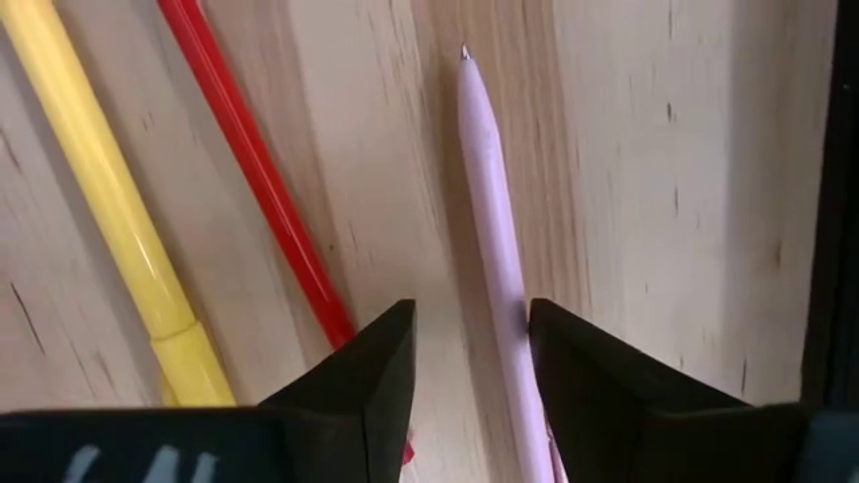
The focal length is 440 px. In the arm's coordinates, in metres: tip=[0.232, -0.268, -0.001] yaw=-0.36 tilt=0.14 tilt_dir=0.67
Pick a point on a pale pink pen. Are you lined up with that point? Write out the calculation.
Pale pink pen: at (494, 228)
Going straight down, the gripper lands at: (474, 304)
Error right in the image ≈ 0.004 m
Error up in the image ≈ 0.022 m
Image right, in the arm's axes = (cos(yaw), sin(yaw)) = (cos(-0.36), sin(-0.36)) = (0.936, -0.352)
Image up, in the arm's axes = (-sin(yaw), cos(yaw)) = (0.352, 0.936)
Move = error right × image right + error up × image up = 0.004 × (0.936, -0.352) + 0.022 × (0.352, 0.936) = (0.011, 0.019) m
New position = tip + move = (0.232, -0.268) + (0.011, 0.019) = (0.243, -0.249) m
Length of the move = √(0.011² + 0.019²) = 0.022 m
Lined up (within 0.02 m)? 0.022 ≥ 0.02, so no
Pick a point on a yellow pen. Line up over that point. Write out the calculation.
Yellow pen: at (106, 201)
Going straight down, the gripper lands at: (474, 304)
Error right in the image ≈ -0.084 m
Error up in the image ≈ 0.029 m
Image right, in the arm's axes = (cos(yaw), sin(yaw)) = (cos(-0.36), sin(-0.36)) = (0.936, -0.352)
Image up, in the arm's axes = (-sin(yaw), cos(yaw)) = (0.352, 0.936)
Move = error right × image right + error up × image up = -0.084 × (0.936, -0.352) + 0.029 × (0.352, 0.936) = (-0.068, 0.057) m
New position = tip + move = (0.232, -0.268) + (-0.068, 0.057) = (0.164, -0.211) m
Length of the move = √((-0.068)² + 0.057²) = 0.089 m
Already lined up (within 0.02 m)? 0.089 ≥ 0.02, so no
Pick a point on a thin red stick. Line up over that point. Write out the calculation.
Thin red stick: at (263, 173)
Going straight down, the gripper lands at: (474, 304)
Error right in the image ≈ -0.050 m
Error up in the image ≈ 0.034 m
Image right, in the arm's axes = (cos(yaw), sin(yaw)) = (cos(-0.36), sin(-0.36)) = (0.936, -0.352)
Image up, in the arm's axes = (-sin(yaw), cos(yaw)) = (0.352, 0.936)
Move = error right × image right + error up × image up = -0.050 × (0.936, -0.352) + 0.034 × (0.352, 0.936) = (-0.035, 0.049) m
New position = tip + move = (0.232, -0.268) + (-0.035, 0.049) = (0.197, -0.219) m
Length of the move = √((-0.035)² + 0.049²) = 0.060 m
Already lined up (within 0.02 m)? 0.060 ≥ 0.02, so no
